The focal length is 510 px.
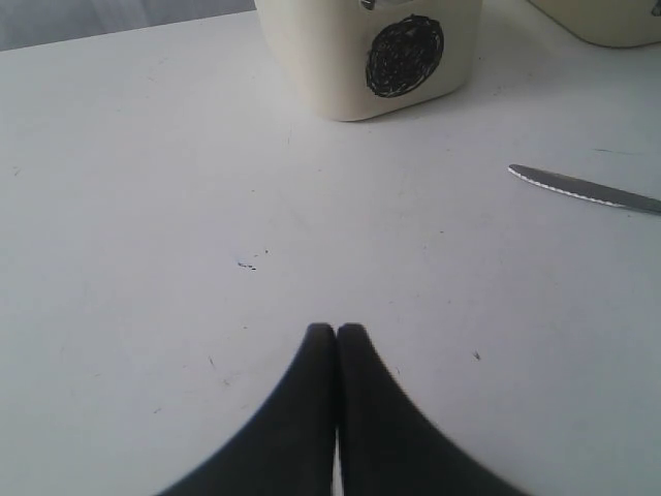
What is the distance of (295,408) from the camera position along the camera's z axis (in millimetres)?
80

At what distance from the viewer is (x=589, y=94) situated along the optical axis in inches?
16.57

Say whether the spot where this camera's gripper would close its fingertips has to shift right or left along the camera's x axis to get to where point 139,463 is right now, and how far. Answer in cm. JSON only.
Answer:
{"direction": "left", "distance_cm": 8.5}

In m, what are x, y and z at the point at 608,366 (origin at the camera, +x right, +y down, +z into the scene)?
(0.129, 0.065, 0.237)

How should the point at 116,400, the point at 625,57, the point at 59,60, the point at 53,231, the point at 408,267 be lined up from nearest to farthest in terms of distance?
the point at 116,400, the point at 408,267, the point at 53,231, the point at 625,57, the point at 59,60

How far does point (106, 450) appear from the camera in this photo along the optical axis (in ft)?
0.763

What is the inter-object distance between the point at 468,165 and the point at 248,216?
0.527ft

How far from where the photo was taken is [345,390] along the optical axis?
88 mm

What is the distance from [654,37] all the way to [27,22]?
0.697 meters

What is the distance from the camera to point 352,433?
0.075 metres

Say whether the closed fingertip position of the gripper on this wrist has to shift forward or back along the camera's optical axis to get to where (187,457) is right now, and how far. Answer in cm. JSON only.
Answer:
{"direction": "forward", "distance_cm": 10.6}

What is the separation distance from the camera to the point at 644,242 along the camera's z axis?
11.54 inches

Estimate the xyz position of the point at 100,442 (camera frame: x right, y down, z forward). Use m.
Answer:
(-0.104, 0.100, 0.235)

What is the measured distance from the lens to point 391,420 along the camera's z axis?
0.077 meters

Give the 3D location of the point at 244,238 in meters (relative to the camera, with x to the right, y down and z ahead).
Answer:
(-0.055, 0.009, 0.332)

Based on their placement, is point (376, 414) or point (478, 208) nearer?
point (376, 414)

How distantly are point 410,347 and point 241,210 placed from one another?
15.9 centimetres

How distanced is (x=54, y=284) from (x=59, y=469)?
0.126 metres

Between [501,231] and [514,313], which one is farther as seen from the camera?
[501,231]

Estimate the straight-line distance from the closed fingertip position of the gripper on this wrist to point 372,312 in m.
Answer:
0.157

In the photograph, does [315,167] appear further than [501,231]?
Yes

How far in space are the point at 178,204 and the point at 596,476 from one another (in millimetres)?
293

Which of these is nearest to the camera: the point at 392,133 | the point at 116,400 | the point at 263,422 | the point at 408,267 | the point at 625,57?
the point at 263,422

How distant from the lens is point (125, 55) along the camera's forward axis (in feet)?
1.883

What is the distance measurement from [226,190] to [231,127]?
0.088 metres

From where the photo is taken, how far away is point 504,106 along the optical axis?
42.1cm

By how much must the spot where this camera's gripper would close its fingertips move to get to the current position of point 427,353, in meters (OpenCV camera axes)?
(0.047, 0.032, 0.132)
